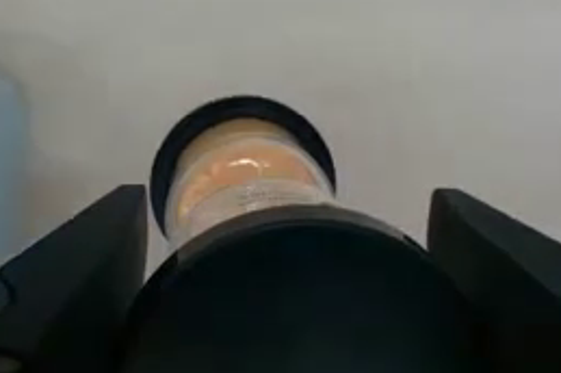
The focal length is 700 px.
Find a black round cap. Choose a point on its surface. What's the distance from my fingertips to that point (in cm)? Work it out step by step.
Where the fingertips would meet: at (283, 219), depth ≈ 11.0 cm
Black round cap: at (302, 361), depth ≈ 8.6 cm
Ahead = object depth - fingertip depth = 8.6 - 11.0 = -2.4 cm
Right of the fingertips ≈ 0.0 cm
Down from the fingertips ≈ 1.3 cm
Distance = √(ahead² + right² + down²) = √((-2.4)² + 0.0² + 1.3²) = 2.7 cm
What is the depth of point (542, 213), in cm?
26.1
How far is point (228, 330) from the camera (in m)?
0.09
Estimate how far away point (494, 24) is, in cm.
26.0
